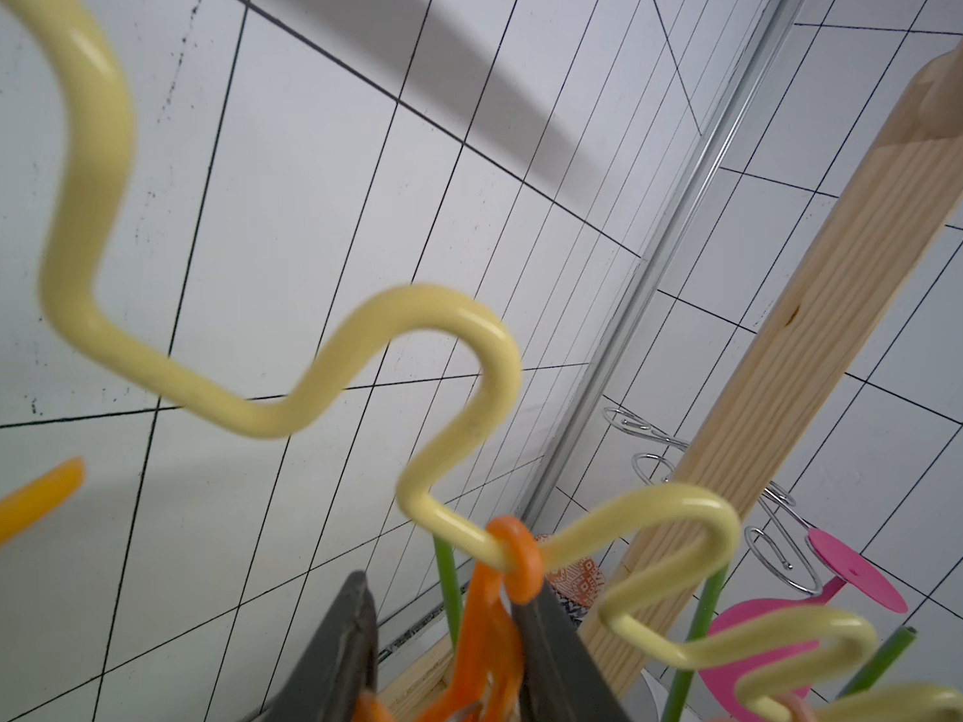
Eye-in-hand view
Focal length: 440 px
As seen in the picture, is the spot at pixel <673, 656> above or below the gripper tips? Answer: below
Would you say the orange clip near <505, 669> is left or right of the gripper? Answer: right
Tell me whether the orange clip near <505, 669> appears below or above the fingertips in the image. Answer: below
